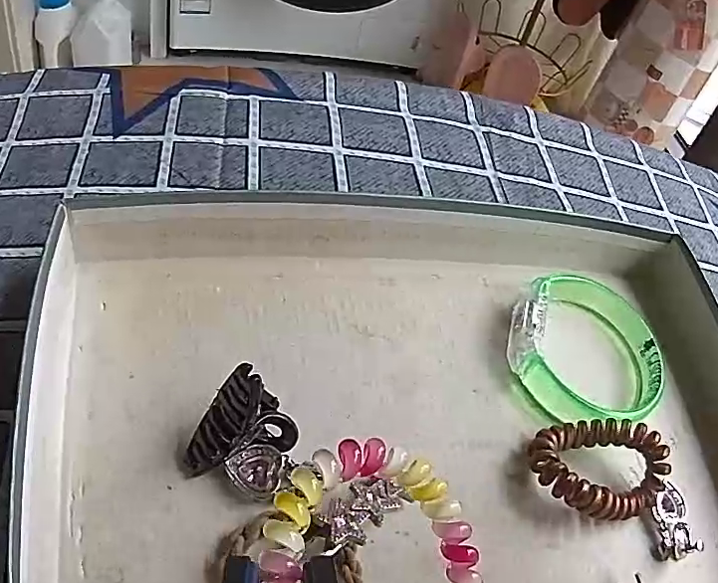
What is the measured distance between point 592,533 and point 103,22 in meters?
1.209

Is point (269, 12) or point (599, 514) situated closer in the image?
point (599, 514)

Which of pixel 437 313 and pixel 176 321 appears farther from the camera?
pixel 437 313

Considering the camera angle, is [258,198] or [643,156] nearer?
[258,198]

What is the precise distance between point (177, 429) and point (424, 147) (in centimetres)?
20.9

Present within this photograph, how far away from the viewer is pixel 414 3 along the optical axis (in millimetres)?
1273

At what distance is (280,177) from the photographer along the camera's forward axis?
0.294 m

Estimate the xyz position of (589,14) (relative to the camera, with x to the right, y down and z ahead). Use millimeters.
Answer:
(441, -541, 1032)

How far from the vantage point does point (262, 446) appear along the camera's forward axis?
192 mm

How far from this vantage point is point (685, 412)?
0.258 metres

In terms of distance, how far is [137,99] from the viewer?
31.1 cm

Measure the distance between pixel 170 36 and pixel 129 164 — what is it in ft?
3.837

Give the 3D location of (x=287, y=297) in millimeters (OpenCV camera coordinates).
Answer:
(-28, 2, 244)

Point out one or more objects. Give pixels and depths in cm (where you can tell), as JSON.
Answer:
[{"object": "green bangle", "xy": [590, 357]}, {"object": "brown spiral band", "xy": [598, 468]}, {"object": "pink-and-yellow spiral band", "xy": [460, 562]}, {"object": "white tray", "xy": [97, 332], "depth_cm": 21.7}]

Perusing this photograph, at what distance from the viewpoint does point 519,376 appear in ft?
0.793

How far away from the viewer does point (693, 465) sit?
0.787ft

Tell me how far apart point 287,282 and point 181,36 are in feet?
4.050

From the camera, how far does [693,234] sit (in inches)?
14.12
